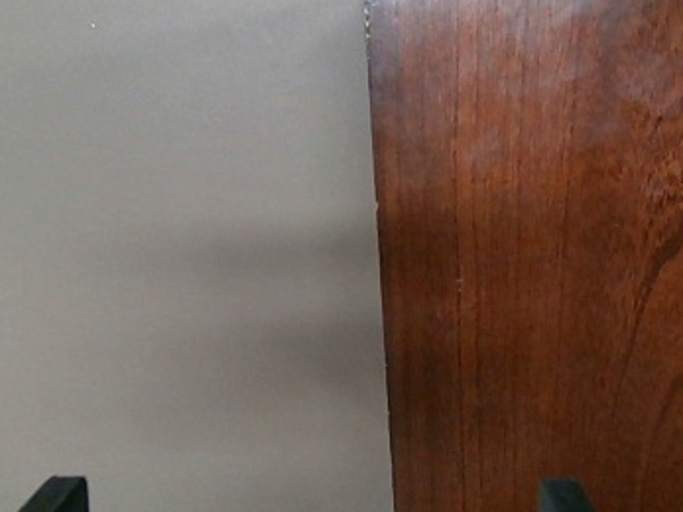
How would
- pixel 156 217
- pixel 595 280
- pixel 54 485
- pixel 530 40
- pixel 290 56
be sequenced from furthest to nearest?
pixel 156 217 > pixel 290 56 > pixel 595 280 > pixel 530 40 > pixel 54 485

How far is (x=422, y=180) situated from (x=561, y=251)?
7.4 centimetres

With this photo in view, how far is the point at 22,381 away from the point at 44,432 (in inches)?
1.81

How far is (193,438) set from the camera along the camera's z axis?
621mm

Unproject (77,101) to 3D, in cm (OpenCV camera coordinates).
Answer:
(-19.3, -11.4, 55.8)

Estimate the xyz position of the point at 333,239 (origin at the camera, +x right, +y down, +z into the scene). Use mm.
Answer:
(-6, -13, 573)

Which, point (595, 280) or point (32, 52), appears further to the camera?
point (32, 52)

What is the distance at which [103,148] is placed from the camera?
22.26 inches

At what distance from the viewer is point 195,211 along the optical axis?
0.57 m

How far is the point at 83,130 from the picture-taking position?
1.848 feet

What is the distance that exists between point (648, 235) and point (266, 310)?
1.037 ft

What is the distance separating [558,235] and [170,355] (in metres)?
0.35

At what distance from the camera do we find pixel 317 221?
57.1cm

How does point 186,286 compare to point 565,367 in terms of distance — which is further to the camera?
point 186,286

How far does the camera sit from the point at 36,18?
1.783ft

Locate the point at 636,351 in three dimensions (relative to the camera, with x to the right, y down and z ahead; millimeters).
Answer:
(143, 46, 367)

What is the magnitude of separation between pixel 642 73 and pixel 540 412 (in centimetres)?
16.8

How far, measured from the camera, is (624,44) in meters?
0.33

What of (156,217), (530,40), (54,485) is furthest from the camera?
(156,217)

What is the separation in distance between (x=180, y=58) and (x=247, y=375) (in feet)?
0.81

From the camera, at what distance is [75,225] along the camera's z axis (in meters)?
0.58

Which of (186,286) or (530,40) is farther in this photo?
(186,286)

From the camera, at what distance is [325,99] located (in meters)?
0.55
